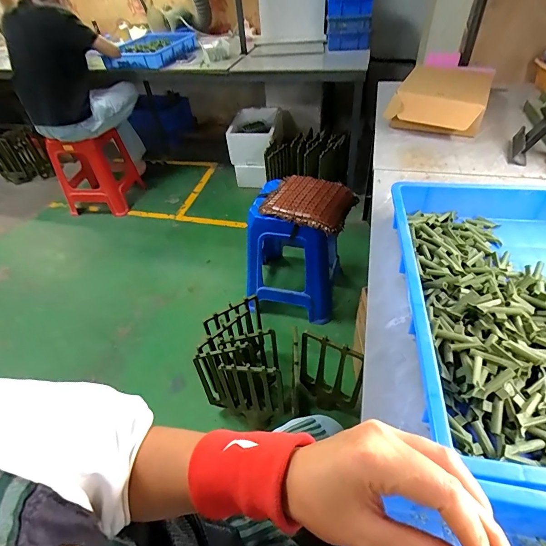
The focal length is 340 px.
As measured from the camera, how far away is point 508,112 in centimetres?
113.4

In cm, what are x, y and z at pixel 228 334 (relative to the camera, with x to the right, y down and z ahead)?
(-13.7, 18.9, 105.8)

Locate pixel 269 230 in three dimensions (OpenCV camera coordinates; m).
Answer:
(-0.014, -0.154, 1.239)

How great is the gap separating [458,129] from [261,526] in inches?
42.90

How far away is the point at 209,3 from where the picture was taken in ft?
6.461

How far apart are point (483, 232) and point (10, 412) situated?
0.774m

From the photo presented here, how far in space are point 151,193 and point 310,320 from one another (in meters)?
1.434

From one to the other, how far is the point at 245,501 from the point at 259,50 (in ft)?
7.105

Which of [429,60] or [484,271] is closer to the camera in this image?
[484,271]

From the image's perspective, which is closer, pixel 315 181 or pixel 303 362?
pixel 303 362

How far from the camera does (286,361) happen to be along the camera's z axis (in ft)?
4.435

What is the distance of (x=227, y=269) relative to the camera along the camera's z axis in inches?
71.12

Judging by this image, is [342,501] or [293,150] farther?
[293,150]

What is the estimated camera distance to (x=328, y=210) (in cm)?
118.2

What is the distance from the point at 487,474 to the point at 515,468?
0.098ft

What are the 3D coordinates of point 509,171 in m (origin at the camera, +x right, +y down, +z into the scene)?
(0.611, -0.261, 0.886)

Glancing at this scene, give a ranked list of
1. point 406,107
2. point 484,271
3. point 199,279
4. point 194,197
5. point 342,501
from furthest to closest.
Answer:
point 194,197
point 199,279
point 406,107
point 484,271
point 342,501

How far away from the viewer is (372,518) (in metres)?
0.205

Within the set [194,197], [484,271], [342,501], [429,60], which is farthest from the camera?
[194,197]

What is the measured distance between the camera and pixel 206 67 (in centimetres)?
169.8

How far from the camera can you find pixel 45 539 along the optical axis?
0.671ft

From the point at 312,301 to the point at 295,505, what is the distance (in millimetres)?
1193

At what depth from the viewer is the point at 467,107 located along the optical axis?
3.191ft
